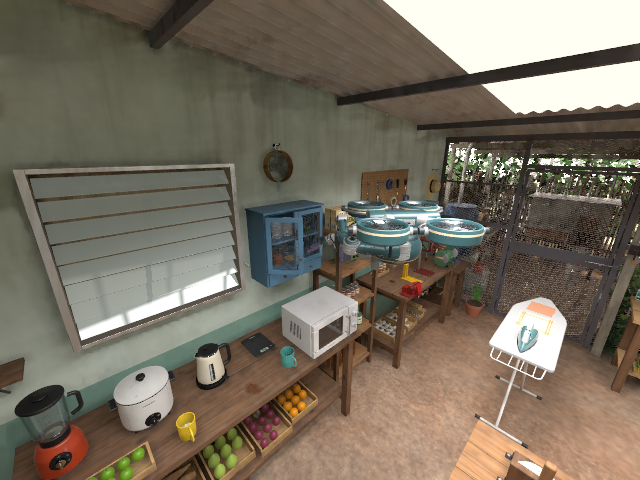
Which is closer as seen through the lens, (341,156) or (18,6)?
(18,6)

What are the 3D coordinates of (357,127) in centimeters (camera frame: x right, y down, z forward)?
(34.4, -103.3, 248.1)

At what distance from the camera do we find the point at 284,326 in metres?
2.02

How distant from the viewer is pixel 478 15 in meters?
1.02

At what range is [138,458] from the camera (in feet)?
3.98

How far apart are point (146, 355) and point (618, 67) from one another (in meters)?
3.02

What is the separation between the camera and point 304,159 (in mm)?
2137

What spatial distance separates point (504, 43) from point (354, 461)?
107.55 inches

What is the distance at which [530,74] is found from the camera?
1349mm

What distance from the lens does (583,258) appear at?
305.4 cm

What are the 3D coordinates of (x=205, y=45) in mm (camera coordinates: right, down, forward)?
(-596, -1012, 1405)

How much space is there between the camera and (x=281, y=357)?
1.76 metres

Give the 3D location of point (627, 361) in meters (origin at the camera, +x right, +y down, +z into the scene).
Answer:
(2.866, 1.132, 2.518)

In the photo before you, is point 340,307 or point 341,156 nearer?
point 340,307

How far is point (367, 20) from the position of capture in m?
1.07

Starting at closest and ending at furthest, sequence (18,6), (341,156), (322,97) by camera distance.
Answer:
(18,6), (322,97), (341,156)

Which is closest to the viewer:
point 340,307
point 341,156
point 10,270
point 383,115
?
point 10,270

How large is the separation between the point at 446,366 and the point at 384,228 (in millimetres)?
2508

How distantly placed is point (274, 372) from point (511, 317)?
2.00 m

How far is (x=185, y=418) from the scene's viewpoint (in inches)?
53.89

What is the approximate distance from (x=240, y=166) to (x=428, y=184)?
9.155 ft

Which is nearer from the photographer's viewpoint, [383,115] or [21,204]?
[21,204]

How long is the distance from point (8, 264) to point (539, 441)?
3592mm
